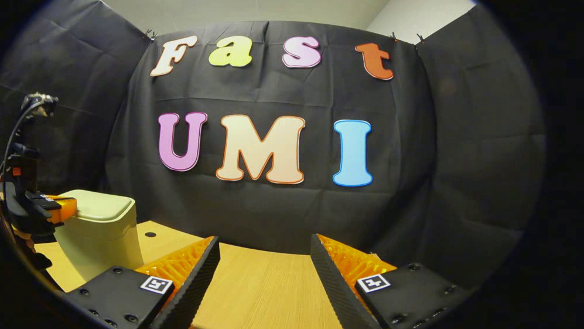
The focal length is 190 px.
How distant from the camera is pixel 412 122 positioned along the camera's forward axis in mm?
719

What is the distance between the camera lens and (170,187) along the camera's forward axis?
29.96 inches

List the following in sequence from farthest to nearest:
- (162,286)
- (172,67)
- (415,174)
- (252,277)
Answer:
(172,67) > (415,174) > (252,277) > (162,286)

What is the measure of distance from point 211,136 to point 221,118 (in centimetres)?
9.9

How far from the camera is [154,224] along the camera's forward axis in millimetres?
735

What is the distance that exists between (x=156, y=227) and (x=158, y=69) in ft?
3.416

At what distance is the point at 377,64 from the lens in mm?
779

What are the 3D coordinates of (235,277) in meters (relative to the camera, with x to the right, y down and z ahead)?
(-0.158, 0.396, 0.482)

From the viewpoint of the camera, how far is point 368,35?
0.810 meters

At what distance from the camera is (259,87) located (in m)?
0.791

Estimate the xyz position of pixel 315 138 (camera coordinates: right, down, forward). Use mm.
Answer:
(92, -113, 737)

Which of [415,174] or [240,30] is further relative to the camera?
[240,30]

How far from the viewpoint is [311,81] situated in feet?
2.542

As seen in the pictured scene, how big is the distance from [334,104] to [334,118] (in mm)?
75

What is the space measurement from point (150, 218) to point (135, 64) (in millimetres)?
1162

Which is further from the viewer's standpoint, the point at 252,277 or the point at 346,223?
the point at 346,223

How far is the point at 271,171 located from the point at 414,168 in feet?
1.976

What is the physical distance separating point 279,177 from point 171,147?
530 millimetres

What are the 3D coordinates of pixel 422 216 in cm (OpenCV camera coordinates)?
(60.6, 25.9, 70.4)

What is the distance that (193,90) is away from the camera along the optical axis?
2.627 feet

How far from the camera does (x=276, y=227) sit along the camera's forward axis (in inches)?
28.37

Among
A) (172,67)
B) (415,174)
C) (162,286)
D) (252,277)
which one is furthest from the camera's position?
(172,67)
